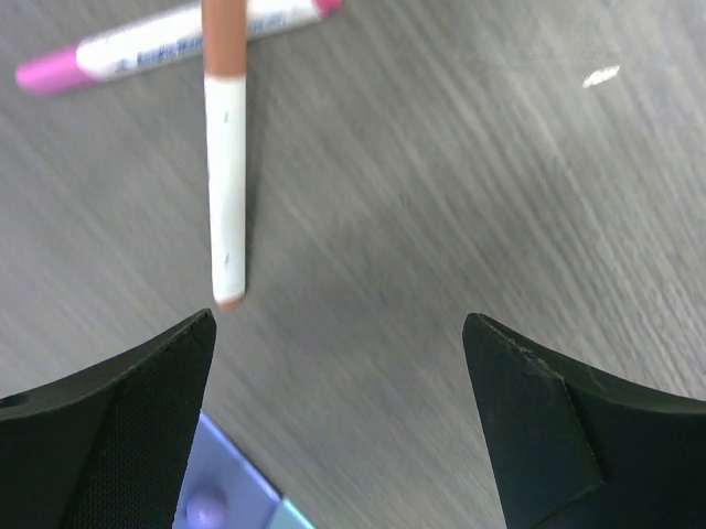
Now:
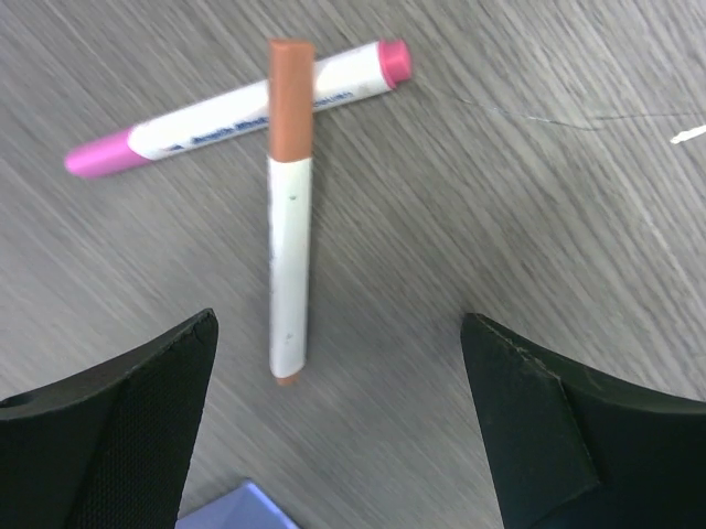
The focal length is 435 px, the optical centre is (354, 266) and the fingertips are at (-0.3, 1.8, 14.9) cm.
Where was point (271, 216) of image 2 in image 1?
[207, 137]
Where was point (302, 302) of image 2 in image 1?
[240, 224]
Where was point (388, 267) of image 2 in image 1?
[323, 198]
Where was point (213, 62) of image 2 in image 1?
out of view
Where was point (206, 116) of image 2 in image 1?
[150, 37]
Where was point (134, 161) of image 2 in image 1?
[81, 79]
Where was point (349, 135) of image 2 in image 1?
[286, 64]
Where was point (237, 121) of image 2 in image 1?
[178, 40]
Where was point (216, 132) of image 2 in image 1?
[159, 52]
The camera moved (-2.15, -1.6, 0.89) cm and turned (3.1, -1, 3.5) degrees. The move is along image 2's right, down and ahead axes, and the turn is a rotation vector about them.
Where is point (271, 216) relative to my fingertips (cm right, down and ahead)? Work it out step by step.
In image 1: (207, 137)
Lens distortion: small
Without the rotation = (207, 137) rotated by (-3.1, 1, -3.5) degrees = (211, 172)
Parallax in x = 211 - 271 = -60 px
Pixels from centre = 211 - 354 = -143 px
Depth = (focal length * move right - pixels from centre * move ahead) / parallax = (435 * (-2.15) - (-143) * 0.89) / (-60) = (-935.25 - (-127.27)) / (-60) = -807.98 / (-60) = 13.5 cm
Right of the camera = (x - centre x) * depth / focal length = (271 - 354) * 13.5 / 435 = -2.6 cm
Down from the camera = (y - centre y) * depth / focal length = (216 - 266) * 13.5 / 435 = -1.6 cm
From the fingertips = (right, down, depth) - fingertips = (-2.6, -1.6, 13.5) - (-0.3, 1.8, 14.9) = (-2.3, -3.4, -1.4) cm
Is that point where the fingertips would close? no
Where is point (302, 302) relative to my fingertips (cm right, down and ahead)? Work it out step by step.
In image 1: (240, 224)
Lens distortion: small
Without the rotation = (240, 224) rotated by (-3.1, 1, -3.5) degrees = (247, 255)
Parallax in x = 247 - 302 = -55 px
Pixels from centre = 247 - 354 = -107 px
Depth = (focal length * move right - pixels from centre * move ahead) / parallax = (435 * (-2.15) - (-107) * 0.89) / (-55) = (-935.25 - (-95.23)) / (-55) = -840.02 / (-55) = 15.3 cm
Right of the camera = (x - centre x) * depth / focal length = (302 - 354) * 15.3 / 435 = -1.8 cm
Down from the camera = (y - centre y) * depth / focal length = (302 - 266) * 15.3 / 435 = 1.3 cm
From the fingertips = (right, down, depth) - fingertips = (-1.8, 1.3, 15.3) - (-0.3, 1.8, 14.9) = (-1.5, -0.5, 0.4) cm
Is that point where the fingertips would close? maybe
